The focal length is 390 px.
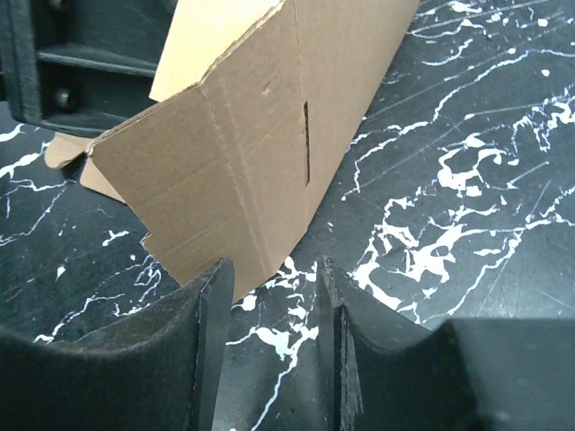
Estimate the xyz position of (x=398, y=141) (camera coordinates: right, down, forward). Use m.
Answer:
(0.066, -0.044, 0.232)

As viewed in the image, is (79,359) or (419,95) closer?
(79,359)

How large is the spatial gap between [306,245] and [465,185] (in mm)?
93

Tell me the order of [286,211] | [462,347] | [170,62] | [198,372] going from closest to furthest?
1. [462,347]
2. [198,372]
3. [170,62]
4. [286,211]

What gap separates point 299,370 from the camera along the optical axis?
0.178 metres

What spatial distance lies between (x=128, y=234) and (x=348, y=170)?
13.3 centimetres

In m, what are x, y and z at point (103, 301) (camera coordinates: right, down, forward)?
(-0.098, 0.046, 0.208)

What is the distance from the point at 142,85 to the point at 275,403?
0.462 feet

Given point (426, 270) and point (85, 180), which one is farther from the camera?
point (85, 180)

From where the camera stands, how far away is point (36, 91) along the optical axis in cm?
12.0

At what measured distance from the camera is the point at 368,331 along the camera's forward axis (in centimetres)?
7.5

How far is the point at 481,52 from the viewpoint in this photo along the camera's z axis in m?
0.257

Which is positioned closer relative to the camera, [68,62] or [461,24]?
[68,62]

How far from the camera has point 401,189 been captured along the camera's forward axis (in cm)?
21.6

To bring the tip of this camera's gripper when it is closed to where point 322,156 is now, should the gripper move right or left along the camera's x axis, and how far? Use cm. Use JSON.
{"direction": "right", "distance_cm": 2.3}

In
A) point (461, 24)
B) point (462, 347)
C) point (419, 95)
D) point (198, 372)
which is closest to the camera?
point (462, 347)

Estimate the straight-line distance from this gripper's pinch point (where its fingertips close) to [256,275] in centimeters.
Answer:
4.2

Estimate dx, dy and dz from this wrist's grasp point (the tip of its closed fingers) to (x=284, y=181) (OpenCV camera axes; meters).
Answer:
(0.005, -0.033, 0.013)

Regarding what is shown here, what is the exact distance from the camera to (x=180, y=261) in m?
0.145

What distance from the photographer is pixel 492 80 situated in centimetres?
24.5

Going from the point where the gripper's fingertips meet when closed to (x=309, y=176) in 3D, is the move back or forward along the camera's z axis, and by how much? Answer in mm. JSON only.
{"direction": "forward", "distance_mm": 36}

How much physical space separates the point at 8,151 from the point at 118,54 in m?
0.204

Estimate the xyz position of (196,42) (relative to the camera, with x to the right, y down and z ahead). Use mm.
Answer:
(-27, -50, 114)

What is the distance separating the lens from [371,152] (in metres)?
0.230

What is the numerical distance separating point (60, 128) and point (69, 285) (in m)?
0.120

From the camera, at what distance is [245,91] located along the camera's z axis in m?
0.116
